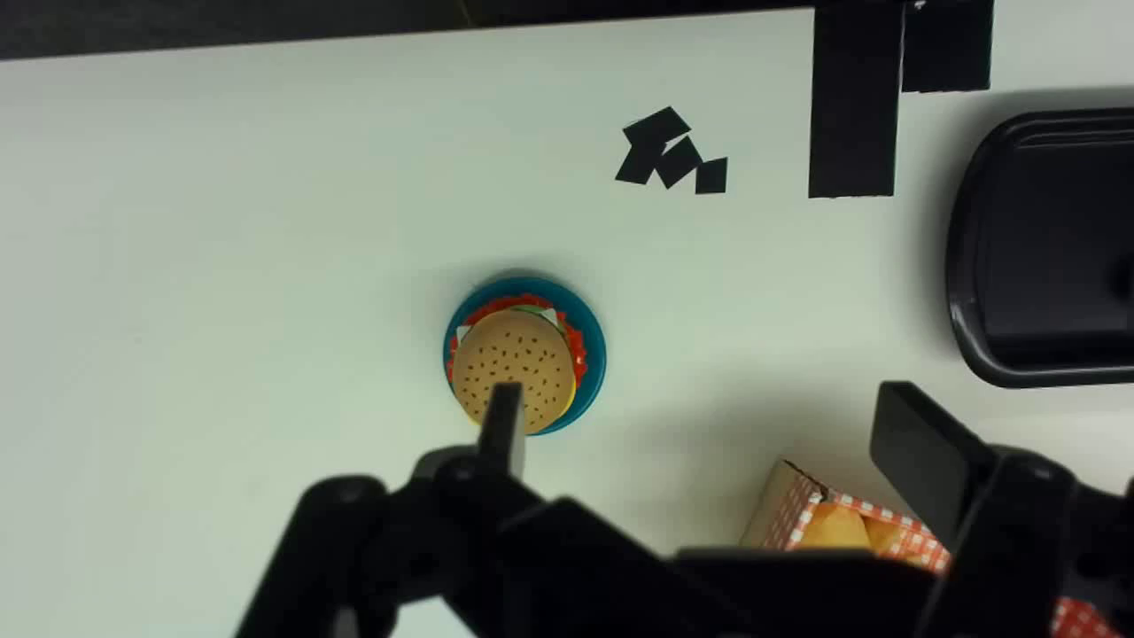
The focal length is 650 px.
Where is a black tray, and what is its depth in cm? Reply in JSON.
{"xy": [1053, 258], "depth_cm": 39.4}
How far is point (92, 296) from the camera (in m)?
0.410
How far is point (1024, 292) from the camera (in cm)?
39.9
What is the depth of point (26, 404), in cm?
42.5
